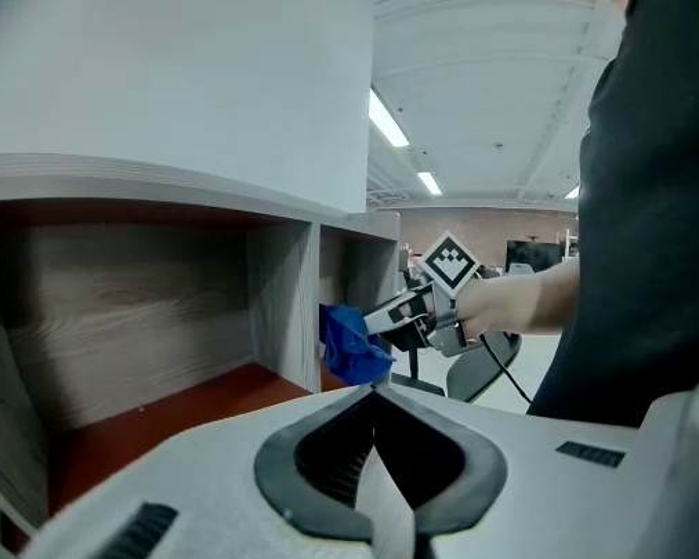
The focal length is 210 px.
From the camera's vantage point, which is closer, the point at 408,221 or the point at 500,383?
the point at 500,383

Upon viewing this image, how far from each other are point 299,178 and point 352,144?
0.23m

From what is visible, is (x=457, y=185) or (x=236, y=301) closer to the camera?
(x=236, y=301)

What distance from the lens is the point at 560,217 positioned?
9.849ft

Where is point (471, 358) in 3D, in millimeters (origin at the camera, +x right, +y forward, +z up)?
(603, 890, -395)

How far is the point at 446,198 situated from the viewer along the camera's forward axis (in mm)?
3944

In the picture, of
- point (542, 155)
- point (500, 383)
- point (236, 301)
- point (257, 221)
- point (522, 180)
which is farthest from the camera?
point (522, 180)

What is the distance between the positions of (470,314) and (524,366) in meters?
2.70

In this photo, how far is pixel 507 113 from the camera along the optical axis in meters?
1.57

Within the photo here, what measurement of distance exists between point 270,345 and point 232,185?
22.5cm

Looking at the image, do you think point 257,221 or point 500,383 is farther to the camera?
point 500,383

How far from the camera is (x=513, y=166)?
260.8cm

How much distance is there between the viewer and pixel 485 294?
0.24 m

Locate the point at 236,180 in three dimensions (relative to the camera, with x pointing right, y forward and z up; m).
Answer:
(-0.158, 0.260, 0.138)

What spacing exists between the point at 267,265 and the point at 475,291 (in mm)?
277

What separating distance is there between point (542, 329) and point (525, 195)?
484.8 cm

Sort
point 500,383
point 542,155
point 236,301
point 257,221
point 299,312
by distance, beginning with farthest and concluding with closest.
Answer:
point 542,155, point 500,383, point 236,301, point 299,312, point 257,221

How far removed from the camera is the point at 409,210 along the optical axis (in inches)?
170.41

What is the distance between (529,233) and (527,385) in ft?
10.82

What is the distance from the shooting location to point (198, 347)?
0.774ft

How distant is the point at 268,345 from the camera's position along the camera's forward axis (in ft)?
0.92

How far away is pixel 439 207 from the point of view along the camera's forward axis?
4090 mm

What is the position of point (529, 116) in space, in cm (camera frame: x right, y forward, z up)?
(195.9, 147.1, 186.6)
